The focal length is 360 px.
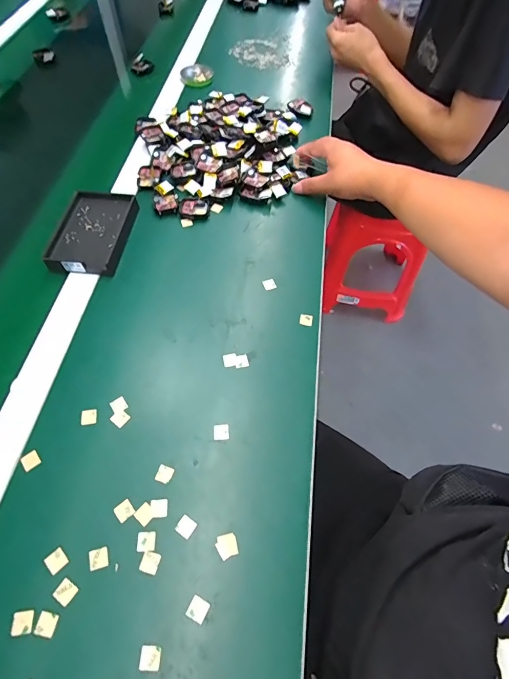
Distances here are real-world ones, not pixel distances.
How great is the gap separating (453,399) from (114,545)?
1.131 meters

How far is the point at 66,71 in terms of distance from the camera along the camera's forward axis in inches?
47.23

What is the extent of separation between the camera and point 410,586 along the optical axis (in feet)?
0.998

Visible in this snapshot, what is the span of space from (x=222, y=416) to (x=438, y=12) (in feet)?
2.666

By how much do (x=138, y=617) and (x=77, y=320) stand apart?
0.322 meters

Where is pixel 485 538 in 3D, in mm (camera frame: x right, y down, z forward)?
(198, 170, 310)

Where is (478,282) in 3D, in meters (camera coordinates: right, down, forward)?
(0.253, -0.065, 0.411)

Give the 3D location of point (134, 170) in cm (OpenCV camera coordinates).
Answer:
(-19.2, -27.2, 58.2)

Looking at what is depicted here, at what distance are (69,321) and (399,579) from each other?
17.48 inches

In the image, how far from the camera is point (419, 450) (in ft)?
3.725

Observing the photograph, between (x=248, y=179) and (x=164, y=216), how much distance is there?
14.6cm

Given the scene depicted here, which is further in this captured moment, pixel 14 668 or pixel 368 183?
pixel 368 183

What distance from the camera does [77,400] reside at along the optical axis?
40.3cm

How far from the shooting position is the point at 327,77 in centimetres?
74.3

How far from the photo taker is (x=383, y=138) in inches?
32.68

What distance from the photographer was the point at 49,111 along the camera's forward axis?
1229mm

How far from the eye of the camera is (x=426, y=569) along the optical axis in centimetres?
31.1

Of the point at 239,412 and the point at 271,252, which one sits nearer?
the point at 239,412

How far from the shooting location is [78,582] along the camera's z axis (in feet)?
1.050

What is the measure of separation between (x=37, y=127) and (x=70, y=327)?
1178 millimetres

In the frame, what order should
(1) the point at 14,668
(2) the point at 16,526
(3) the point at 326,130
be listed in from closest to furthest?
(1) the point at 14,668 < (2) the point at 16,526 < (3) the point at 326,130

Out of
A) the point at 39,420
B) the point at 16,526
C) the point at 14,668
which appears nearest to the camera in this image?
the point at 14,668
